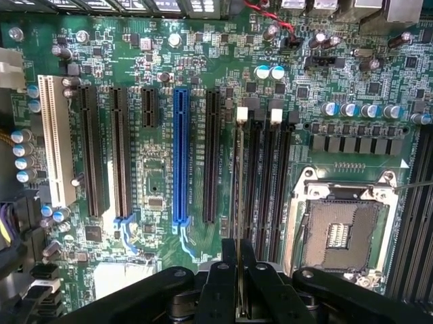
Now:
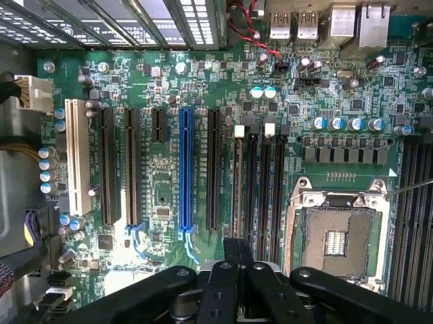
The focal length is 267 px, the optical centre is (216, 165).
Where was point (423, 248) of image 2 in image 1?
[428, 241]
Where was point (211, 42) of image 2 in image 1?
[211, 9]
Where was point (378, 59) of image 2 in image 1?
[404, 36]
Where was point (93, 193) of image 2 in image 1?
[76, 183]
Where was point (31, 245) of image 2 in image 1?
[9, 243]
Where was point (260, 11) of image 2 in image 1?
out of view
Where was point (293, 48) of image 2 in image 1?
[306, 20]
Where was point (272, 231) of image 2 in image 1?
[273, 224]
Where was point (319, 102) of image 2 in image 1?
[332, 85]
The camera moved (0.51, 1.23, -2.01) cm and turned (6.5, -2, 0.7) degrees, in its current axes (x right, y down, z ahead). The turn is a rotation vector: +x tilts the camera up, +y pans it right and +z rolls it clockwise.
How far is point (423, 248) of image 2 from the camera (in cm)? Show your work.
In image 1: (428, 241)
Lens distortion: small
Without the rotation = (428, 241) rotated by (-6.5, 2, -0.7) degrees = (454, 275)
Parallax in x = 454 - 423 = 31 px
Pixels from centre = 454 - 216 = 238 px
Depth = (focal length × move right - pixels from centre × move ahead) / parallax = (267 × 0.51 - 238 × (-2.01)) / 31 = (136.17 - (-478.38)) / 31 = 614.55 / 31 = 19.8 cm
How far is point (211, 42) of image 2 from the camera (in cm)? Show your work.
In image 1: (211, 9)
Lens distortion: small
Without the rotation = (211, 9) rotated by (-6.5, 2, -0.7) degrees = (219, 47)
Parallax in x = 219 - 211 = 8 px, too small to triangulate
Estimated depth ≈ 17.5 cm
